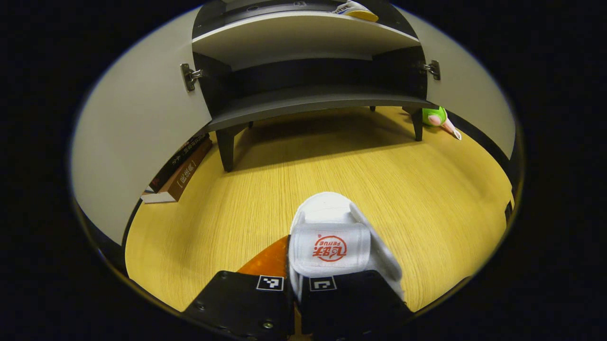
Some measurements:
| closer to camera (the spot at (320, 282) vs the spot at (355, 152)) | the spot at (320, 282) |
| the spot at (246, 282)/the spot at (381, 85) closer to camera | the spot at (246, 282) |
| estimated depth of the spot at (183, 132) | 151 millimetres |
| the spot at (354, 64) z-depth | 339 millimetres |
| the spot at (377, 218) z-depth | 175 millimetres |
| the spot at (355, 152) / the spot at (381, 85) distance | 261 millimetres |
